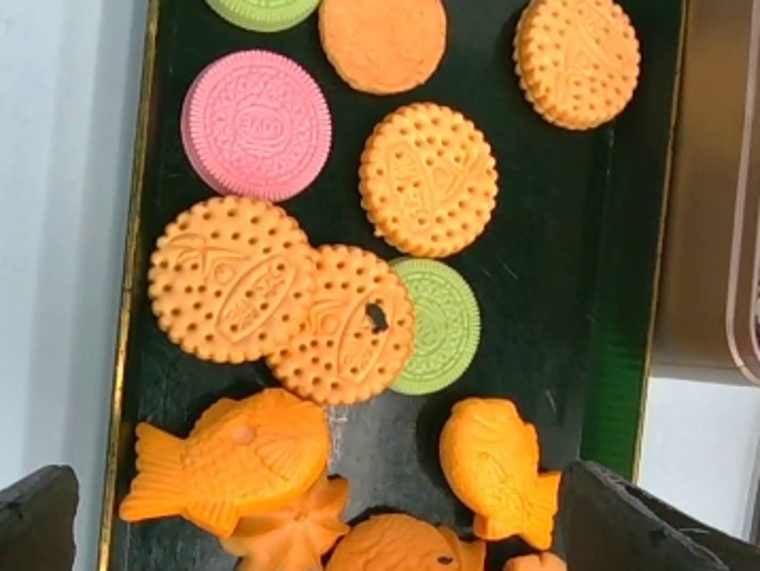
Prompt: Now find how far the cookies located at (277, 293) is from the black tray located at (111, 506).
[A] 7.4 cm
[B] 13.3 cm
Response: A

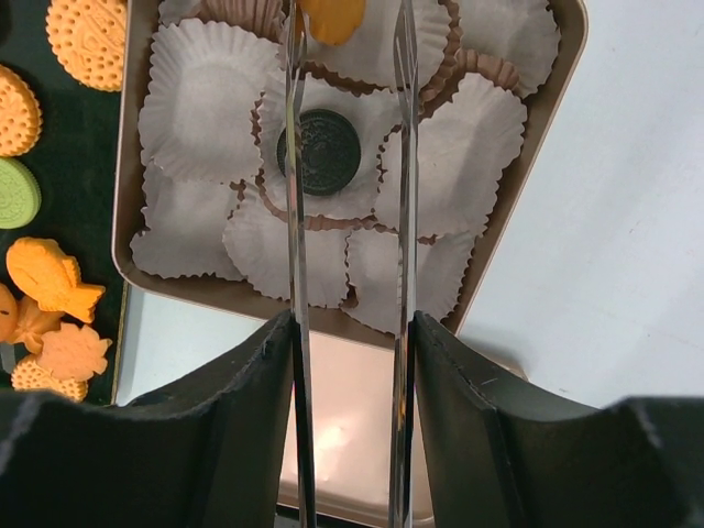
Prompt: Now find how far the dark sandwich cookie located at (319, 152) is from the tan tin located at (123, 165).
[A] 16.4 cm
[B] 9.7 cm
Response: B

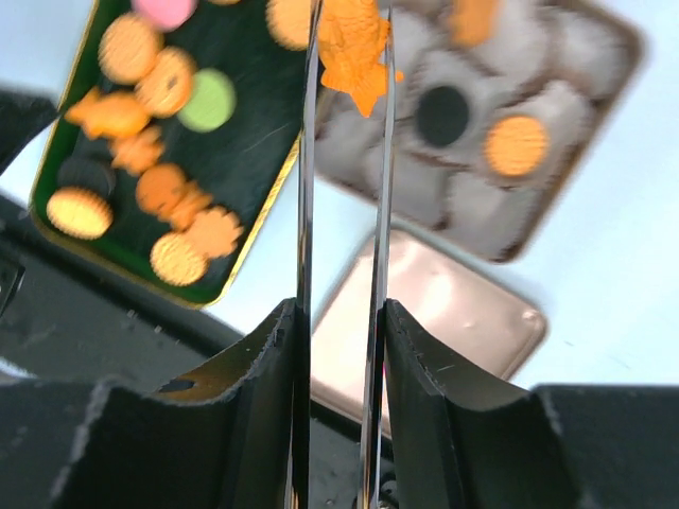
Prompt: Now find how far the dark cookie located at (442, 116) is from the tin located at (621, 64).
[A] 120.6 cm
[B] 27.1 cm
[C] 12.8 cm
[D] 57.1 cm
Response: C

